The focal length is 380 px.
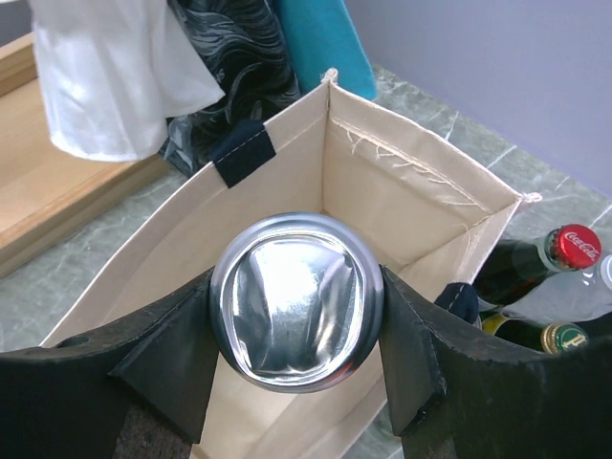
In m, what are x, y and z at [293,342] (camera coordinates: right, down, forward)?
(-0.006, 0.036, 0.117)

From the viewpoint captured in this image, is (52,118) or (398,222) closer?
(52,118)

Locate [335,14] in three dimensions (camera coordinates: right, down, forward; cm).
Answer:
(1.3, -13.1, 22.9)

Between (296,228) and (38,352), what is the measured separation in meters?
0.08

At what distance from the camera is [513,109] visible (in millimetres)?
483

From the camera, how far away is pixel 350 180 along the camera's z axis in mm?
313

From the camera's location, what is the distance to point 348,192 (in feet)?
1.10

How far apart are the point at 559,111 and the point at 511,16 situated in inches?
5.15

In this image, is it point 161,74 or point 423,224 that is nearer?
point 161,74

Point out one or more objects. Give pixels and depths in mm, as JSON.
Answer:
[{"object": "beverage can", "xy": [297, 320], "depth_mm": 118}]

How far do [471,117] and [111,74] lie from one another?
0.48m

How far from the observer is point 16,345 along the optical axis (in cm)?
41.9

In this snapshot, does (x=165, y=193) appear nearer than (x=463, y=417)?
No

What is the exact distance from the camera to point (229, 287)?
0.12 meters

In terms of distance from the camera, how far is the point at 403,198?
0.28 m

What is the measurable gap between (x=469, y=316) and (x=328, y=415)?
11.8cm

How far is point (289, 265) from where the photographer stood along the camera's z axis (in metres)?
0.12

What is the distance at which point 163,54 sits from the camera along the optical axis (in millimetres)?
202
